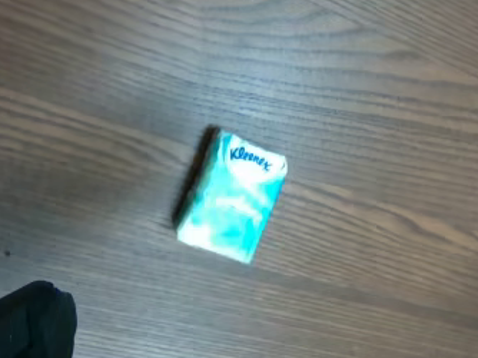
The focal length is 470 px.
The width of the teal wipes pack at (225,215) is 5.1 cm.
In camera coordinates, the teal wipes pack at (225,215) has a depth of 29.6 cm.
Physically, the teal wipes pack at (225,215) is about 7.2 cm in length.
